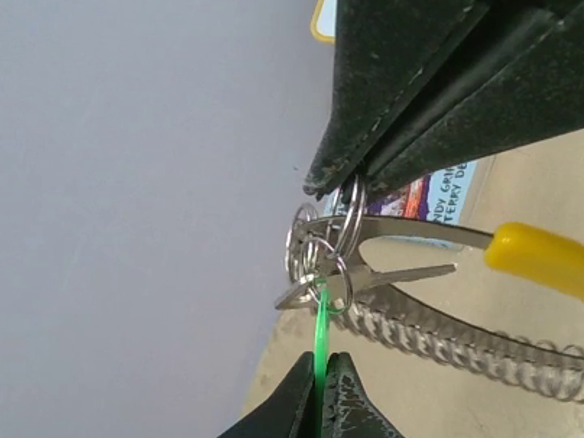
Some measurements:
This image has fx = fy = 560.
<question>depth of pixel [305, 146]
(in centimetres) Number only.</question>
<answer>70.8</answer>
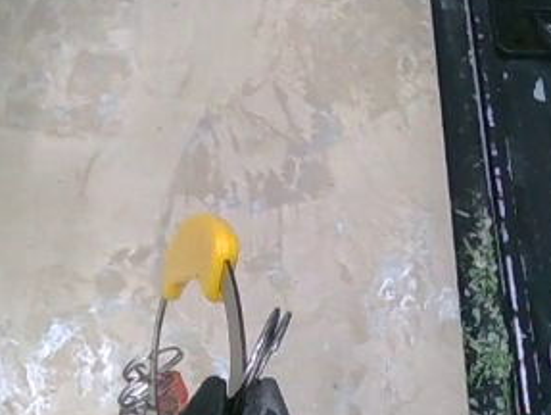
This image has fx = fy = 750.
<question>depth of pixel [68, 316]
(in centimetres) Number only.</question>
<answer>44.4</answer>
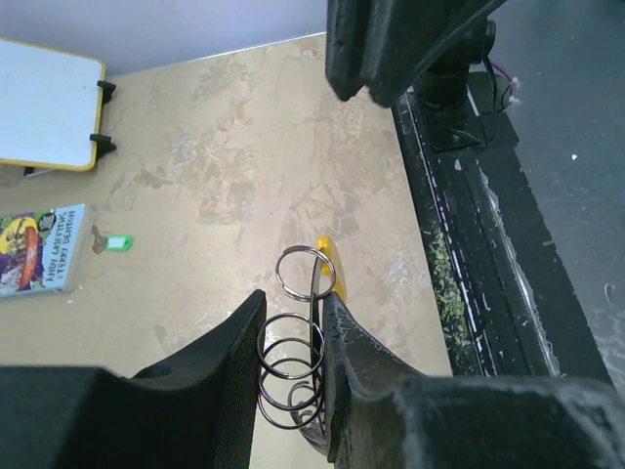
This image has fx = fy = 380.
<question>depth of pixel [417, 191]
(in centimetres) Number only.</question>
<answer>50.5</answer>
